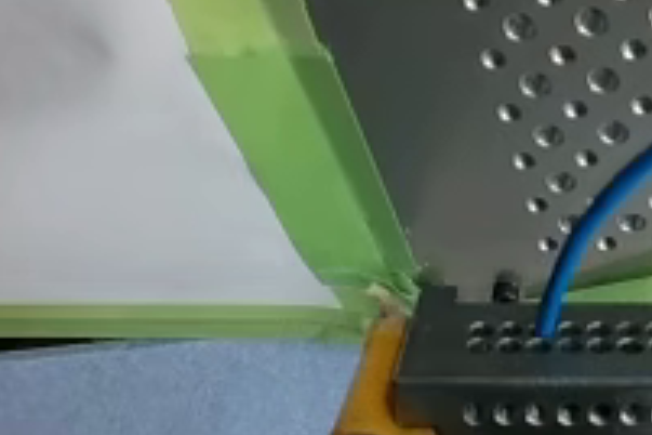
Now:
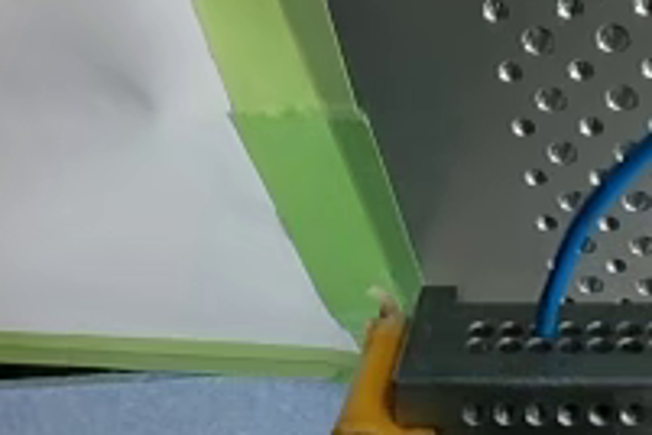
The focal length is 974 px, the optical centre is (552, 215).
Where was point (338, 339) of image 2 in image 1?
[321, 296]
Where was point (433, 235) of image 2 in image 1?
[406, 179]
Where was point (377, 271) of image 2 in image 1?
[354, 220]
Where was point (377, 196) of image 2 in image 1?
[347, 140]
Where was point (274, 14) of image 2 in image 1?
out of view
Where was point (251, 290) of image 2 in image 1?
[225, 247]
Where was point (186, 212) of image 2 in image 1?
[152, 167]
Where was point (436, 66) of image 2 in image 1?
out of view
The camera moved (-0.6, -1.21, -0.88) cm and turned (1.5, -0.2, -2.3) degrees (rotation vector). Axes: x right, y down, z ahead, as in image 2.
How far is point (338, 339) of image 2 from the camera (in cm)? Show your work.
Same point in image 1: (321, 296)
Lens distortion: small
With the camera's turn undone = (321, 296) rotated by (-1.5, 0.2, 2.3) degrees = (320, 312)
Disparity in y = 312 - 339 = -27 px
Pixels from centre = 312 - 215 = 97 px
Depth = (focal length * move down - pixels from centre * move ahead) / disparity = (974 * (-1.21) - 97 * (-0.88)) / (-27) = (-1178.54 - (-85.36)) / (-27) = -1093.18 / (-27) = 40.5 cm
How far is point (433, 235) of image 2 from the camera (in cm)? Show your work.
Same point in image 1: (406, 179)
Lens distortion: small
With the camera's turn undone = (406, 179) rotated by (-1.5, 0.2, 2.3) degrees = (411, 199)
Disparity in y = 199 - 235 = -36 px
Pixels from centre = 199 - 215 = -16 px
Depth = (focal length * move down - pixels from centre * move ahead) / disparity = (974 * (-1.21) - (-16) * (-0.88)) / (-36) = (-1178.54 - 14.08) / (-36) = -1192.62 / (-36) = 33.1 cm
